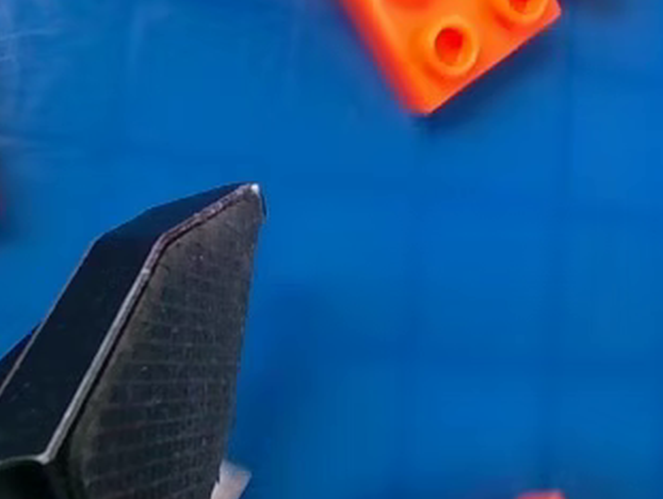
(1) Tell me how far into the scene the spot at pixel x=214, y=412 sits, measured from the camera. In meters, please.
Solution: 0.089 m
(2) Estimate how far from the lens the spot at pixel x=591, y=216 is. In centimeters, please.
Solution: 15.1 cm
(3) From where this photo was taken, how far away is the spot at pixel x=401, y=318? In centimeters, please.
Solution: 14.2 cm
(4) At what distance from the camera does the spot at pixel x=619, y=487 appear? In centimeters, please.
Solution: 14.9 cm
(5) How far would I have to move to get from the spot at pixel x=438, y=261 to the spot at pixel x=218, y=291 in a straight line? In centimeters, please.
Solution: 6.1 cm
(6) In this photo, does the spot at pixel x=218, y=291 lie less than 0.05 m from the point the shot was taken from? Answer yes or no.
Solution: no
